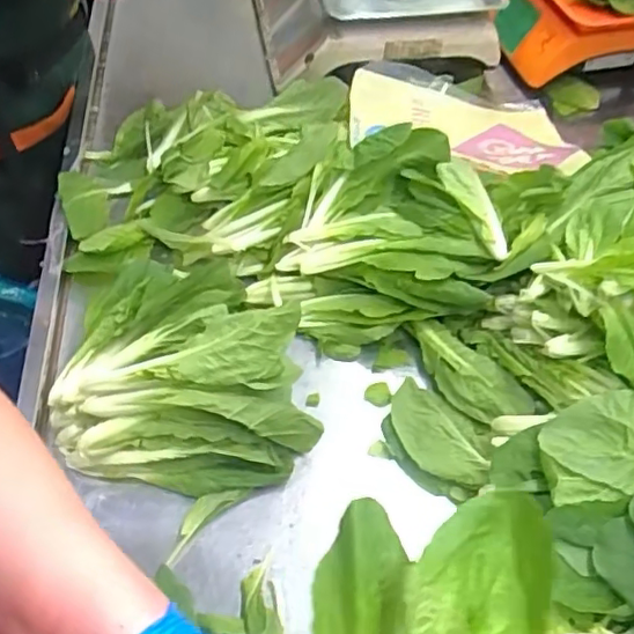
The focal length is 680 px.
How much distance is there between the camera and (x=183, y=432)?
57.8 centimetres

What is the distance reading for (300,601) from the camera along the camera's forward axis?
55.0 centimetres

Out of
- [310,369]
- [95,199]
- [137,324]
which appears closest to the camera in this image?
[137,324]

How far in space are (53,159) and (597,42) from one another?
0.720 metres

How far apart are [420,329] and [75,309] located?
0.366m

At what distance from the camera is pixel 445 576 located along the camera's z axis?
29.5cm

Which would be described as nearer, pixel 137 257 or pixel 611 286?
pixel 611 286

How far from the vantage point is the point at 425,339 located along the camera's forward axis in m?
0.689

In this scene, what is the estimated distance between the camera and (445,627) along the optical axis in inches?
11.22

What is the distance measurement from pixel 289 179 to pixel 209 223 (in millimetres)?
116

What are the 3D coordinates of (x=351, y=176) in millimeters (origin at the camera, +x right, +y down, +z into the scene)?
(34, -141, 712)

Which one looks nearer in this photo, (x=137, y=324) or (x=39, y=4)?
(x=137, y=324)

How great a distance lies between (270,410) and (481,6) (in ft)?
2.059

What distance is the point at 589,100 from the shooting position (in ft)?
3.159

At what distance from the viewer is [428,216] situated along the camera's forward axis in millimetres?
695

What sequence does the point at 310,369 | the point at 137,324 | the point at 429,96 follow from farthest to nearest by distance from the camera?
1. the point at 429,96
2. the point at 310,369
3. the point at 137,324

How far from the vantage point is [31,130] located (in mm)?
869

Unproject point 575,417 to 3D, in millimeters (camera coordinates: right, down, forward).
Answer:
(204, 80, 541)

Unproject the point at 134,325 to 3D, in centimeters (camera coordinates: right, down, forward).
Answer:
(-16.9, 0.9, 62.6)

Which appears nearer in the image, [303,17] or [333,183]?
[333,183]

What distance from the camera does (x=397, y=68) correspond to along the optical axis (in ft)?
3.090

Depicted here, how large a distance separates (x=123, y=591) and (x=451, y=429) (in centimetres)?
38.9

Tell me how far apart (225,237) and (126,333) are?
16.1cm
